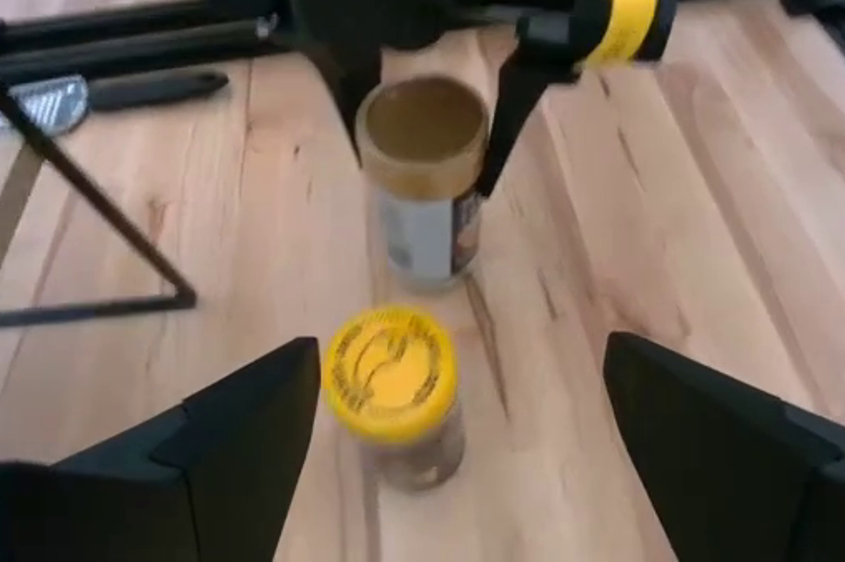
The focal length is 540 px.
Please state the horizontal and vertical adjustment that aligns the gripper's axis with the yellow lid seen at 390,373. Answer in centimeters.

It's 2.0 centimeters to the left and 4.1 centimeters down.

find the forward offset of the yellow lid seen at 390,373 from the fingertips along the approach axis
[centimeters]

6.4 centimeters or so.

